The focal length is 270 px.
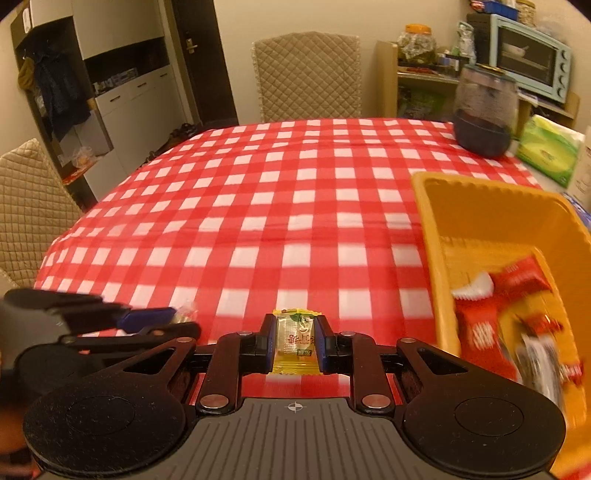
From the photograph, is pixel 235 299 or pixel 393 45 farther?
pixel 393 45

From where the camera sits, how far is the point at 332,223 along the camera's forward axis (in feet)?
0.98

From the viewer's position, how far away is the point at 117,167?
6.084 ft

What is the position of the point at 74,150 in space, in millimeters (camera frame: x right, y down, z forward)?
(-1801, -861, 1605)

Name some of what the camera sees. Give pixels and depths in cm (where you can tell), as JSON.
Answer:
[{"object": "yellow snack packet", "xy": [294, 345], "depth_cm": 12.9}, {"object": "orange basket", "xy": [434, 236], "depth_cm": 18.5}, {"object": "green tissue pack", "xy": [548, 153]}, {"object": "toaster oven", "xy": [528, 55]}, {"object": "dark jar", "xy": [484, 114], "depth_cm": 33.6}]

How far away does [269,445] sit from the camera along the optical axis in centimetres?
4.4

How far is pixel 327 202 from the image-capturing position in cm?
33.2

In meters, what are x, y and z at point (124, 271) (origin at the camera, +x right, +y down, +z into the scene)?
(-0.209, 0.020, 0.293)

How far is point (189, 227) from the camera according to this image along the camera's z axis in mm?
330

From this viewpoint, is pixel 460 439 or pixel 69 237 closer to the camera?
pixel 460 439

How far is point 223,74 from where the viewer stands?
8.056 ft

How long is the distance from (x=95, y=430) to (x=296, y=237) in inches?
10.43

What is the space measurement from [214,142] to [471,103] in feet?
1.65

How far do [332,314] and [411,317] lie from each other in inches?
2.68

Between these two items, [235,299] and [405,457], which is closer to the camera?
[405,457]

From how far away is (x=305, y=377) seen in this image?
0.628 ft

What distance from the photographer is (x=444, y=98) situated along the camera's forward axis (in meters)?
1.04

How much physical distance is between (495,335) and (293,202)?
0.27 metres
